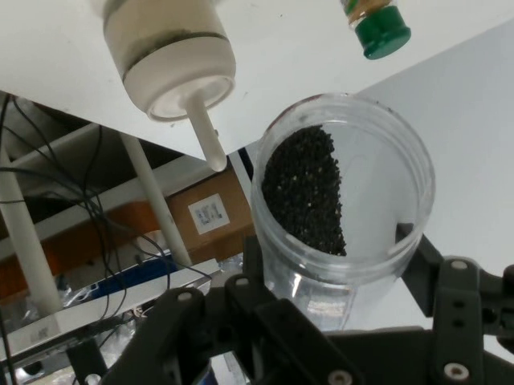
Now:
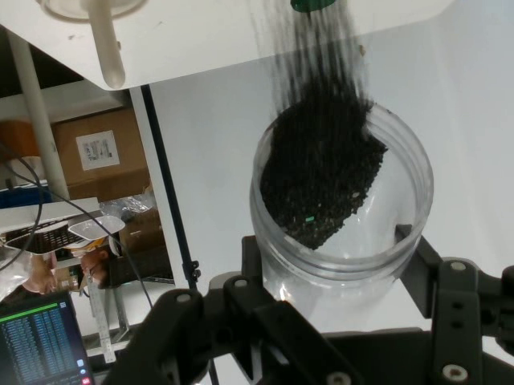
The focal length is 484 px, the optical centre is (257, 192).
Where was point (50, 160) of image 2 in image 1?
[170, 231]
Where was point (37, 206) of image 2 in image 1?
[165, 276]
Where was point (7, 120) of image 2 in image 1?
[128, 203]
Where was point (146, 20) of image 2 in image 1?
[233, 95]
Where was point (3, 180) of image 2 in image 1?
[133, 256]
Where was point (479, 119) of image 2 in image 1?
out of view
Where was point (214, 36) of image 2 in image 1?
[296, 92]
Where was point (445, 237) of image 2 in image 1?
out of view
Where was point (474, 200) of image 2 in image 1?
out of view
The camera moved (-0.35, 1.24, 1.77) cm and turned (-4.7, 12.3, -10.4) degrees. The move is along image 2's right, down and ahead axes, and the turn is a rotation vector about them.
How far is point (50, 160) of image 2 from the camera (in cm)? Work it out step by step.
In image 1: (170, 231)
Lens distortion: small
Without the rotation = (170, 231) rotated by (4.7, -12.3, 10.4) degrees = (55, 165)
Parallax in x = 55 - 50 = 5 px, too small to triangulate
Estimated depth ≈ 112.2 cm
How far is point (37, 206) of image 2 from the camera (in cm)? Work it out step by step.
In image 1: (165, 276)
Lens distortion: small
Without the rotation = (165, 276) rotated by (4.7, -12.3, 10.4) degrees = (42, 211)
Parallax in x = 42 - 37 = 5 px, too small to triangulate
Estimated depth ≈ 92.0 cm
